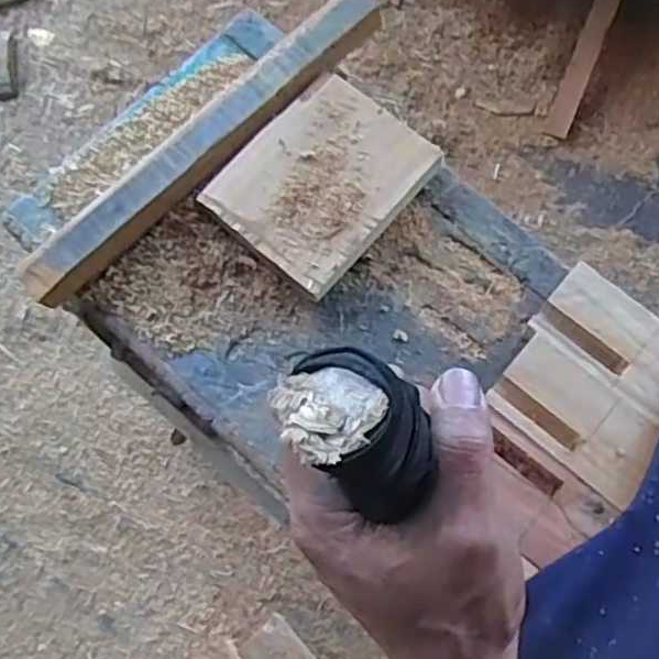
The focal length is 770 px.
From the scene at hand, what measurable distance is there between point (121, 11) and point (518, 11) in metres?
0.607

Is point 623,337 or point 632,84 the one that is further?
point 632,84

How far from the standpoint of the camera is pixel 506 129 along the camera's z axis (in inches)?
44.24

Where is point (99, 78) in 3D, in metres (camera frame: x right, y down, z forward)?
(-0.340, -0.373, 1.184)

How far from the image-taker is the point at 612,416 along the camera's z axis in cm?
48.1

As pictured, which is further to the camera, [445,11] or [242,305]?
[445,11]

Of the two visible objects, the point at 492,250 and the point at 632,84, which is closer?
the point at 492,250

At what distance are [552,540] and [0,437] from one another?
82.8cm

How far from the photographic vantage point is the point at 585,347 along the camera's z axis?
52.2 centimetres

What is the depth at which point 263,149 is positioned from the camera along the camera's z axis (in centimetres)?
56.0

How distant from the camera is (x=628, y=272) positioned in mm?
1047

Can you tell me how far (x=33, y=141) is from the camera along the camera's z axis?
1.162 meters

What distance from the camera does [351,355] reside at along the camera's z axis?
24.5 centimetres

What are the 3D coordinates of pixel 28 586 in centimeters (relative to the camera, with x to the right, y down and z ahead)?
(-37.9, 32.6, 99.0)

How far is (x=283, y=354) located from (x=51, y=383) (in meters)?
0.625

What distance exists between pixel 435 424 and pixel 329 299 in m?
0.304

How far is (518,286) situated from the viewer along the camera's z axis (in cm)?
54.6

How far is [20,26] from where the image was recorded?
1211mm

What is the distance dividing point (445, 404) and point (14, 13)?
120.2 centimetres

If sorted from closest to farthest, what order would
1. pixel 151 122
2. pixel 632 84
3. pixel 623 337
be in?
pixel 623 337 → pixel 151 122 → pixel 632 84

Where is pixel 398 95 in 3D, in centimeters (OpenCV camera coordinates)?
(10.3, -34.4, 113.3)

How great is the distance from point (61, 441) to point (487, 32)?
0.857 metres

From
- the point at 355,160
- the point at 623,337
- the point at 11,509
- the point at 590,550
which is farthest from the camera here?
the point at 11,509
